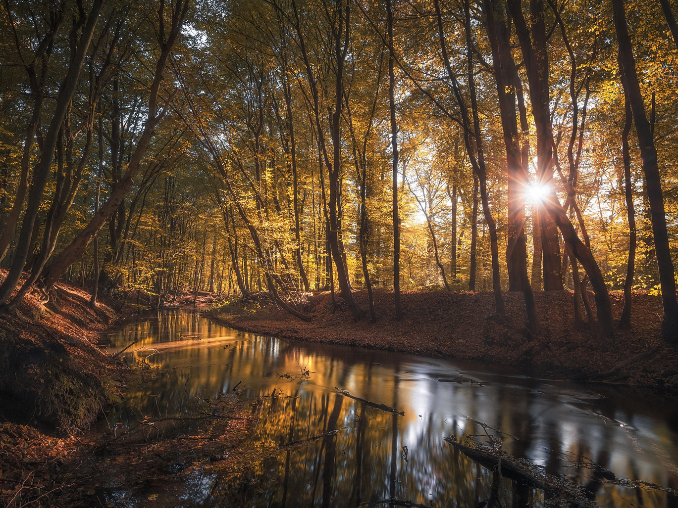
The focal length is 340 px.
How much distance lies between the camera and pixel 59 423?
4447 millimetres

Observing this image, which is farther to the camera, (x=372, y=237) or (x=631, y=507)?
(x=372, y=237)

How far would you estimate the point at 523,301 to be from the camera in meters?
13.4

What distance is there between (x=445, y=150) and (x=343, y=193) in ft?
23.6

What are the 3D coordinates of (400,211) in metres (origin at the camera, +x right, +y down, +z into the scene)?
(4.21, -2.94, 23.66)

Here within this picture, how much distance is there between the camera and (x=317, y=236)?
23659mm

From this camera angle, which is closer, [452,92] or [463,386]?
[463,386]

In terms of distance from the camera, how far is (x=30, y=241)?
678 centimetres

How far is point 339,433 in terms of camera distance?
542cm

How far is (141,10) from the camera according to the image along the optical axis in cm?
1046

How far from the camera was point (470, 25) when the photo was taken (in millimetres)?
12289

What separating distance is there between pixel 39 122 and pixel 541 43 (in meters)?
16.1

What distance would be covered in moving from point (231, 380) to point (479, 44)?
15.8 meters

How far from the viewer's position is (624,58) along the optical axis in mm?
8761

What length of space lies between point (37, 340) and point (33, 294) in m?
6.61

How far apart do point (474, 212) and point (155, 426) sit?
17.5 m

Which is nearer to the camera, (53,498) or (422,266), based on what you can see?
(53,498)

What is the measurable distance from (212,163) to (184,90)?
500 cm

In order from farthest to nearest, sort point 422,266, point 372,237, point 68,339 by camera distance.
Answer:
point 422,266 → point 372,237 → point 68,339

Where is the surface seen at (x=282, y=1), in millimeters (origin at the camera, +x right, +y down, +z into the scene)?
(-2617, -11538, 15502)

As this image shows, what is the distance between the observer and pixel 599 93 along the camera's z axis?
10.8 m

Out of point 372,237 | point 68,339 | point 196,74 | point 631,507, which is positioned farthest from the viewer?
point 372,237

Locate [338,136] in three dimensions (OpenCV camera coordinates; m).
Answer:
(-0.06, -5.25, 15.25)
